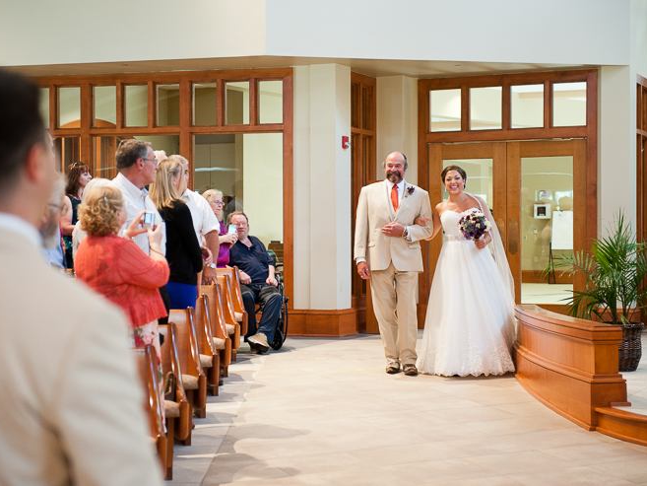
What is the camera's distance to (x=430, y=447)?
4.22 m

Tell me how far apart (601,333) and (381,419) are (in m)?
1.50

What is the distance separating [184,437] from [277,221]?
5.73 metres

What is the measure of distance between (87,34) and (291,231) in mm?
3410

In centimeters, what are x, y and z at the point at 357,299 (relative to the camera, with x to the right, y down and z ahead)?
(45, 73, 949)

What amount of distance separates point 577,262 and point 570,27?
358 centimetres

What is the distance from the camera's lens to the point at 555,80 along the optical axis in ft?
30.7

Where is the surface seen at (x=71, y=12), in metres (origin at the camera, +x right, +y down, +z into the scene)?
(-3.04, -2.78, 8.74)

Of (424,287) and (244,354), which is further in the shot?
(424,287)

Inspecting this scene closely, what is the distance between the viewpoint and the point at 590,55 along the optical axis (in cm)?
892

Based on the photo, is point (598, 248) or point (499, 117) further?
point (499, 117)

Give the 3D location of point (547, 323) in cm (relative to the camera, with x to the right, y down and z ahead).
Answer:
(162, 58, 532)

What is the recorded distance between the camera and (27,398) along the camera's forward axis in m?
0.85

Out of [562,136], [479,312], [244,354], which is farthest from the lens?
[562,136]

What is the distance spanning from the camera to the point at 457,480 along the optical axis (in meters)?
3.62

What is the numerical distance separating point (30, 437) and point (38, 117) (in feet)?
1.39

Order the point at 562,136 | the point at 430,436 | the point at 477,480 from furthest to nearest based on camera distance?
the point at 562,136
the point at 430,436
the point at 477,480

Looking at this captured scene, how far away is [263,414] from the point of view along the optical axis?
4.99m

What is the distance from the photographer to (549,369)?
5.24m

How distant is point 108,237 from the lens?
3.40 m

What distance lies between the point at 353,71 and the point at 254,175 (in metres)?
1.82

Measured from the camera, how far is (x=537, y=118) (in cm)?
950

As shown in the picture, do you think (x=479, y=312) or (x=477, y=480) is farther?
(x=479, y=312)
